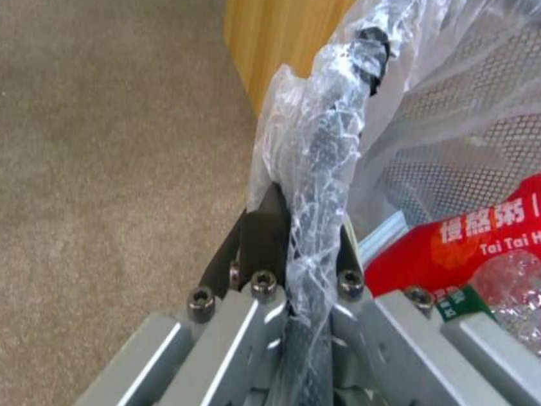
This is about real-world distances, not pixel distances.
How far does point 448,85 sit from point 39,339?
47.9 cm

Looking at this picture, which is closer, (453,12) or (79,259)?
(453,12)

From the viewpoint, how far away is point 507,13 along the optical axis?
14.9 centimetres

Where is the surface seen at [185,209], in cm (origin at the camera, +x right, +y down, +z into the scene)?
(-14.5, 0.8, 52.8)

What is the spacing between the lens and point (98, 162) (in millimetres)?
526

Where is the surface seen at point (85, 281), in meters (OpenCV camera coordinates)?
(-0.264, 0.083, 0.430)

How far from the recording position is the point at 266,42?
60.5 cm

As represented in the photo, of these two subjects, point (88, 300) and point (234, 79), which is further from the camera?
point (234, 79)

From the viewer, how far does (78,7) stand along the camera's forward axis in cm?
70.6

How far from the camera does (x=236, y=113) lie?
67.0 centimetres

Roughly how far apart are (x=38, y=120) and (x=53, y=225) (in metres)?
0.178

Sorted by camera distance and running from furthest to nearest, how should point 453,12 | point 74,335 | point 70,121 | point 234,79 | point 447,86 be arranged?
point 234,79, point 70,121, point 74,335, point 447,86, point 453,12

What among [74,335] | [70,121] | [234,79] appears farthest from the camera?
[234,79]

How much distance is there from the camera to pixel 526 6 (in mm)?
146

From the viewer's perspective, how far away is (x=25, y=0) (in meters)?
0.673

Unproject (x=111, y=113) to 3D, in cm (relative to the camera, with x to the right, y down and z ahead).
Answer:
(-30.4, -12.9, 58.4)

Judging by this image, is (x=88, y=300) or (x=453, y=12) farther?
(x=88, y=300)

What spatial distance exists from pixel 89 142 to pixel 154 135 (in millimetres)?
112

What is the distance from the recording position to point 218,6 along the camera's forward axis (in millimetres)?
857

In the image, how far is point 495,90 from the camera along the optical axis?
17.6cm

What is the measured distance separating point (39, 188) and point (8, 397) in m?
0.237

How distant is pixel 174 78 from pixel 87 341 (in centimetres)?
43.9

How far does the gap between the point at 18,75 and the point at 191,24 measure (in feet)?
1.264
